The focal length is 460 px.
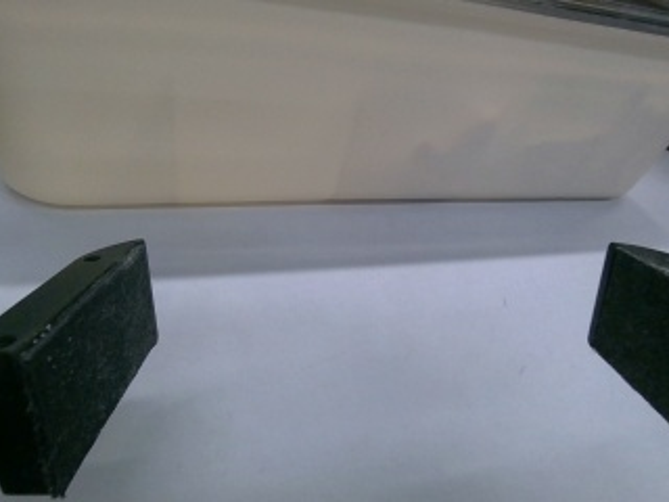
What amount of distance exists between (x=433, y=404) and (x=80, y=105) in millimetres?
123

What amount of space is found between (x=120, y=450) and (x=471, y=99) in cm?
14.5

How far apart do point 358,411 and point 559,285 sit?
96 mm

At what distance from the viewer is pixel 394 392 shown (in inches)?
4.55

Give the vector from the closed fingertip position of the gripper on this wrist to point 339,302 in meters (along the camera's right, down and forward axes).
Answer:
(-0.006, 0.013, 0.024)

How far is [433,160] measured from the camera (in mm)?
171

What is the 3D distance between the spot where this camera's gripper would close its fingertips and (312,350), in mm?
29

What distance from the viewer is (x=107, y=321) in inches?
2.85

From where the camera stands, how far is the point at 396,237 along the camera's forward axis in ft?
0.547

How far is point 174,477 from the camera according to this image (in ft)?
0.293

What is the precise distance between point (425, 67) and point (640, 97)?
98mm

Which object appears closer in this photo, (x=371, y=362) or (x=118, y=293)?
(x=118, y=293)

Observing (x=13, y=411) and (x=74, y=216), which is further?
(x=74, y=216)

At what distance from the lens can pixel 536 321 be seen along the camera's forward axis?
0.481 ft

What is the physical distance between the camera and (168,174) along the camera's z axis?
5.67 inches

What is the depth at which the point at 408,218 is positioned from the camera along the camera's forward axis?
0.583 feet

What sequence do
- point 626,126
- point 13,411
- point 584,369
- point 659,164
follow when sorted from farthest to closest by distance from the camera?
point 659,164 > point 626,126 > point 584,369 > point 13,411

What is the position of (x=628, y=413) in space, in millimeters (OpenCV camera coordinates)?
(81, 45, 125)

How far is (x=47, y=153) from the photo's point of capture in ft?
0.423

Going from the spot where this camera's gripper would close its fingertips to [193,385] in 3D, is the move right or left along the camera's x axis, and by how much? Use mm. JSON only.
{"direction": "left", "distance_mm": 41}

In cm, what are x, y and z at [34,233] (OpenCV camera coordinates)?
(-9.0, -0.5, 13.3)

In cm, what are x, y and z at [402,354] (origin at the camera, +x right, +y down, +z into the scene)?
(1.9, 2.8, 12.5)

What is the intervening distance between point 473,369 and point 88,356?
97mm

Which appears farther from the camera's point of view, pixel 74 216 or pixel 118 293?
pixel 74 216

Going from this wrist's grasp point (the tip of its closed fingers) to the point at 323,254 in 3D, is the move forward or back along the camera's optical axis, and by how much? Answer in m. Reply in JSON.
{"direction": "forward", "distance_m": 0.040}

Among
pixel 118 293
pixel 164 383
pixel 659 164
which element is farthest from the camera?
pixel 659 164
